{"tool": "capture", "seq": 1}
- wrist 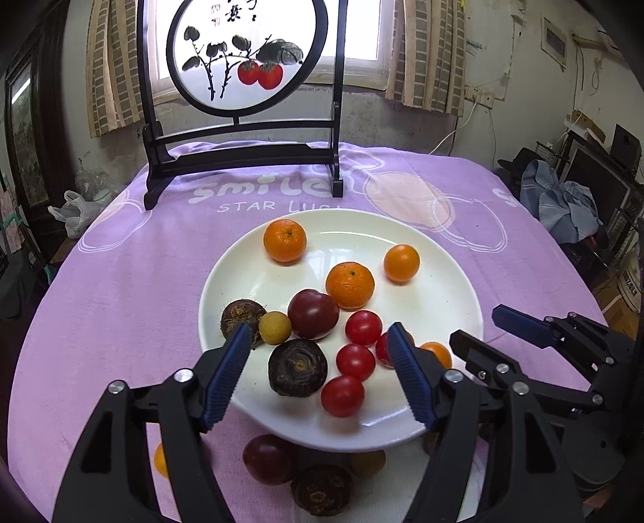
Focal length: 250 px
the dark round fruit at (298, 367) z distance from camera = 16.4 cm
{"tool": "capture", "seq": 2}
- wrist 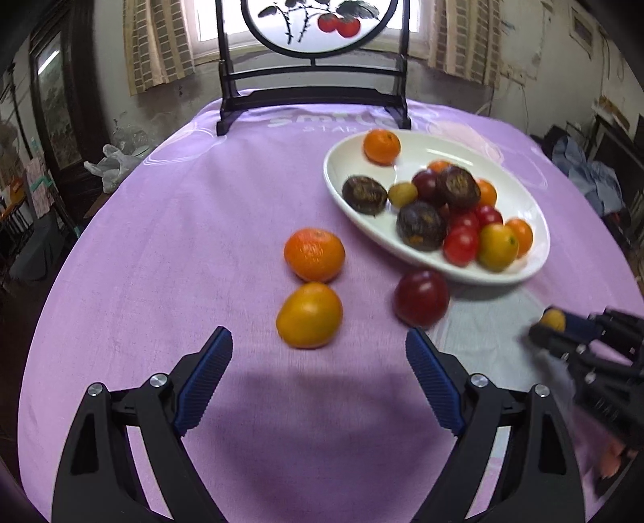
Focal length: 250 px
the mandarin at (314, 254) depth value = 16.4 cm
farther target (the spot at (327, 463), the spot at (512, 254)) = the spot at (512, 254)
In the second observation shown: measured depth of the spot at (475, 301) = 16.8 cm
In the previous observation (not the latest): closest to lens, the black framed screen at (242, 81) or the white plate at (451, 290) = the white plate
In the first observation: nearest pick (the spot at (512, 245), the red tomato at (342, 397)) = the red tomato at (342, 397)
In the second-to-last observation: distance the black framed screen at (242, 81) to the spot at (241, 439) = 45.5 cm
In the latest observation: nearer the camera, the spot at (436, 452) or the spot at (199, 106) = the spot at (436, 452)
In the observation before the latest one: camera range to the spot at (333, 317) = 19.2 cm
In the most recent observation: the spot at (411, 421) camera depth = 11.8 cm
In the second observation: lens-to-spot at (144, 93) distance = 78.4 cm
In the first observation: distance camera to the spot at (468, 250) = 30.2 cm
